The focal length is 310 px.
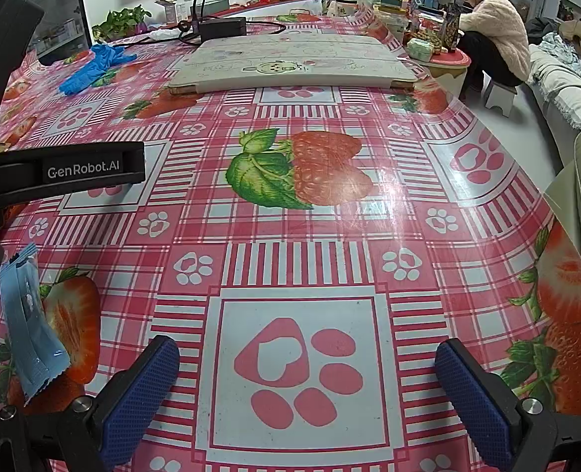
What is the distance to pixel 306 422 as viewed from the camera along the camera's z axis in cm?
9.4

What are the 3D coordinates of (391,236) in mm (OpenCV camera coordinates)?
(49, 0, 145)

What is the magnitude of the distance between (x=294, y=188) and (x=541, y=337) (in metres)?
0.150

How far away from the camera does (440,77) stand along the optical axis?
105.4 centimetres

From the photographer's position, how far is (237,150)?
0.195 m

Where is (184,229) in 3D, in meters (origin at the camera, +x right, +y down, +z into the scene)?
(-0.055, -0.004, 0.153)

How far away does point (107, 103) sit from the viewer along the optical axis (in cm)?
27.7

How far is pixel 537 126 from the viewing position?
144.8 cm

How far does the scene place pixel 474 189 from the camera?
163 millimetres

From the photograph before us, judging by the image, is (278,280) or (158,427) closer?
(158,427)

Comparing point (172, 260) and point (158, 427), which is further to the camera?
point (172, 260)

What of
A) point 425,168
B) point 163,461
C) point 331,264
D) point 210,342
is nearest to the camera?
point 163,461

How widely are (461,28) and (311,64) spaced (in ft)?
5.306

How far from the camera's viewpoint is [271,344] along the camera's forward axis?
11.4cm

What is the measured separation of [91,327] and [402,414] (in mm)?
138

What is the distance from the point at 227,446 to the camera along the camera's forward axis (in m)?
0.088

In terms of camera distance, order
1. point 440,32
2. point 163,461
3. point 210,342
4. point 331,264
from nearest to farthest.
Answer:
point 163,461 → point 210,342 → point 331,264 → point 440,32

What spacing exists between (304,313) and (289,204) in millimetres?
62

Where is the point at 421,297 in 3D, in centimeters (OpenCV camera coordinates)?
(5.6, 2.6, 12.3)

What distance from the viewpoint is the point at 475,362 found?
3.11 inches

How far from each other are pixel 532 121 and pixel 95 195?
7.558 ft

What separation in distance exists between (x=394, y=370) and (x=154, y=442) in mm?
96

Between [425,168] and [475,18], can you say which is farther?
[475,18]
